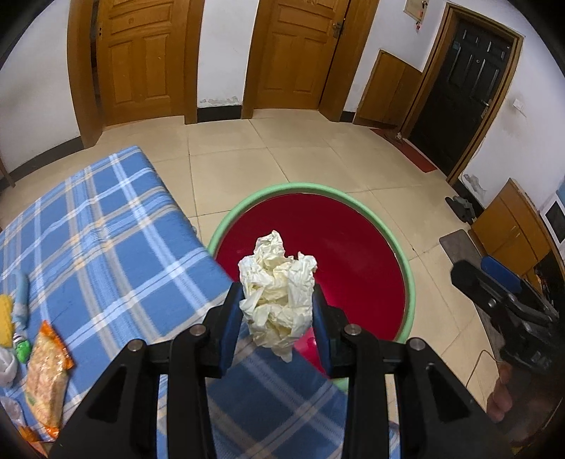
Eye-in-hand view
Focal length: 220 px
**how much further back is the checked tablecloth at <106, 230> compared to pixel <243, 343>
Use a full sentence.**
The additional distance from the camera to the checked tablecloth at <106, 230>, beyond pixel <243, 343>, is 1.2 inches.

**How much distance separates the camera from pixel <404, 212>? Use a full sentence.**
The range from the camera to pixel <404, 212> is 47.6 inches.

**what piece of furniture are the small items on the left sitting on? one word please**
table

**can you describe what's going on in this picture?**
a black gripper is holding a crumpled white wad over a round container with a green rim and a dark red inside. next to it is a table with a blue plaid cover and a few small items at the left edge. behind that there's a beige tiled floor, with wooden doors and a dark door further back.

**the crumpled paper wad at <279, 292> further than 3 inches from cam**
yes

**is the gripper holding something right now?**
yes, it is

